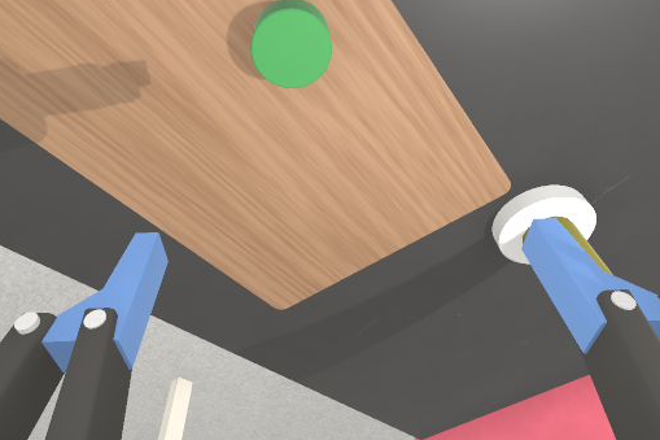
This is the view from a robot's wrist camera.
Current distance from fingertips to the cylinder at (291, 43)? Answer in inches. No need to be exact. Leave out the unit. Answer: 7
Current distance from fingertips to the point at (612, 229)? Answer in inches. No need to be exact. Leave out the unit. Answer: 17
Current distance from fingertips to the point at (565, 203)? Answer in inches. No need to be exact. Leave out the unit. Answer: 13
